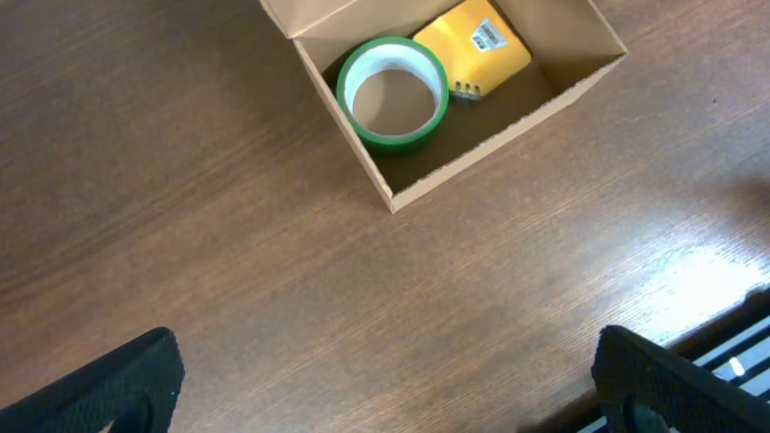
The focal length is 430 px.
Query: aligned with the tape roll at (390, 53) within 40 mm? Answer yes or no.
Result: Yes.
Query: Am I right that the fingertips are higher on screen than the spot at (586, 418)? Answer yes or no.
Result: Yes.
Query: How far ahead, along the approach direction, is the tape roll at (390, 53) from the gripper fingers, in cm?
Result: 30.6 cm.
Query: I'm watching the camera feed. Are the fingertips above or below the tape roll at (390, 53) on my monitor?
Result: Below.
